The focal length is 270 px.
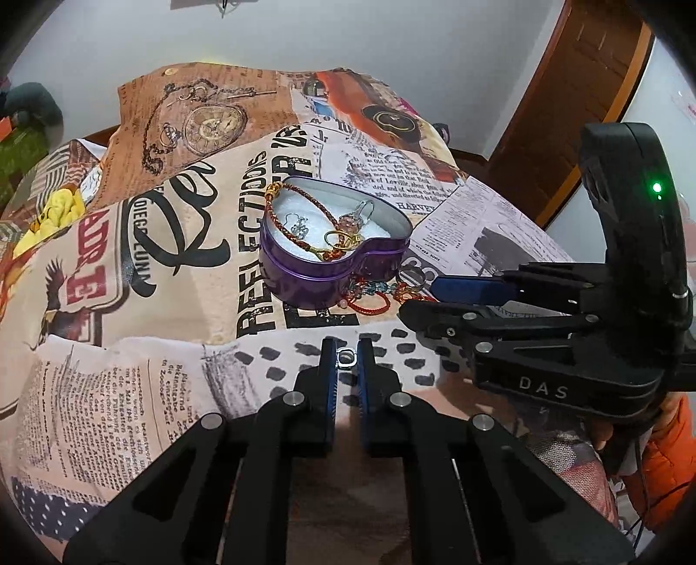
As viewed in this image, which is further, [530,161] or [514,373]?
[530,161]

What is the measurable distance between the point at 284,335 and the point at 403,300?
0.08 metres

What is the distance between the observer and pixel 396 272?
18.5 centimetres

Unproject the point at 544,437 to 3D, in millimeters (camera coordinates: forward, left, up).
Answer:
(96, -105, -85)

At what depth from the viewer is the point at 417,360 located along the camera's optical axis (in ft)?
0.44

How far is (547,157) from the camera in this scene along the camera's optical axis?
1.33m

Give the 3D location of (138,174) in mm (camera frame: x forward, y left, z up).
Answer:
(332, 367, 184)

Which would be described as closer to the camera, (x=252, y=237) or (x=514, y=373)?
(x=514, y=373)

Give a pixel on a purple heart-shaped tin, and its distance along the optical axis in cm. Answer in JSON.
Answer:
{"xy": [335, 274], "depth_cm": 13.8}

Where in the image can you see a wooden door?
(579, 109)

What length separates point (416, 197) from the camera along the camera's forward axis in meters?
0.26

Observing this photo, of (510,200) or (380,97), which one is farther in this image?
(510,200)

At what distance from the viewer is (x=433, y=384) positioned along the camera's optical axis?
0.12 m

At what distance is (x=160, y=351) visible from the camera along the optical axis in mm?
110

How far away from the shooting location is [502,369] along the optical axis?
0.266 ft

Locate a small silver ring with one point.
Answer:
(346, 357)

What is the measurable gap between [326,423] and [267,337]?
0.07 m

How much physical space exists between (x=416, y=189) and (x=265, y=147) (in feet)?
0.56

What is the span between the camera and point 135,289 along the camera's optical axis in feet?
0.49

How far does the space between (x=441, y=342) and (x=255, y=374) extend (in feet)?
0.34
